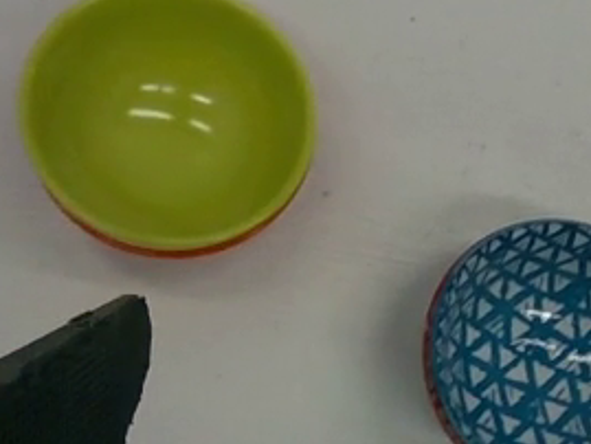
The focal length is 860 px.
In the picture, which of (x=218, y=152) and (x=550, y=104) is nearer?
(x=218, y=152)

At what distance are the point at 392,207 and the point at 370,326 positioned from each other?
0.191 ft

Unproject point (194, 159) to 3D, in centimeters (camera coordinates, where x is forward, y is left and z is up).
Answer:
(38.8, 4.3, 2.7)

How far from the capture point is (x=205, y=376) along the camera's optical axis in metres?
0.395

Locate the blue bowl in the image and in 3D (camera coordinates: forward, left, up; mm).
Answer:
(559, 357), at (386, -122, -63)

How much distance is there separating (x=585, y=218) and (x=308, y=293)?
146 millimetres

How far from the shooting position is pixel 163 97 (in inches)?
15.22

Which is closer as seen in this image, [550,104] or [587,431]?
[587,431]

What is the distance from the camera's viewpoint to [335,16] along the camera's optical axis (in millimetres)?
431

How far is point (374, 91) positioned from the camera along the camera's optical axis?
425 millimetres

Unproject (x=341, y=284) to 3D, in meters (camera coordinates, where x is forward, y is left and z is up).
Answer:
(0.406, -0.022, -0.029)

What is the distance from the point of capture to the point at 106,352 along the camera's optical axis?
0.143m

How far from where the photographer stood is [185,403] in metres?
0.392

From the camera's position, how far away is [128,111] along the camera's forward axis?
0.384 metres

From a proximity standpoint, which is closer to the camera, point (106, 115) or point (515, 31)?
point (106, 115)

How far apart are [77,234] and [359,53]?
15.7 cm

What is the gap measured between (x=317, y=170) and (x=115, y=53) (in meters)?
0.105

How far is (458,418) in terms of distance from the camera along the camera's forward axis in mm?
345
